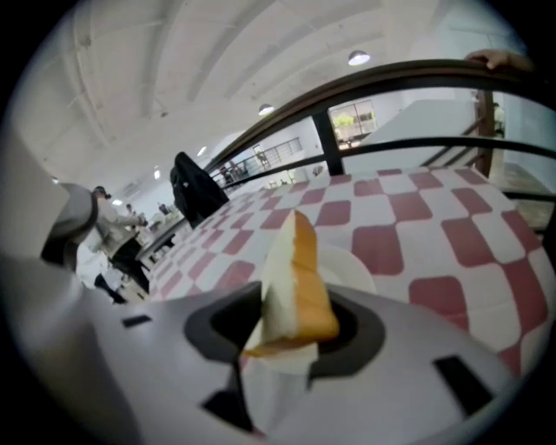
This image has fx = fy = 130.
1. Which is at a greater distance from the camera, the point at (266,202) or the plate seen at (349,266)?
the point at (266,202)
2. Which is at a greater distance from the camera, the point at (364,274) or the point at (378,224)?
the point at (378,224)
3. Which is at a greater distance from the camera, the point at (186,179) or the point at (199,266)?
the point at (186,179)
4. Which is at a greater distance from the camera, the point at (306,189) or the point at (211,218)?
the point at (211,218)
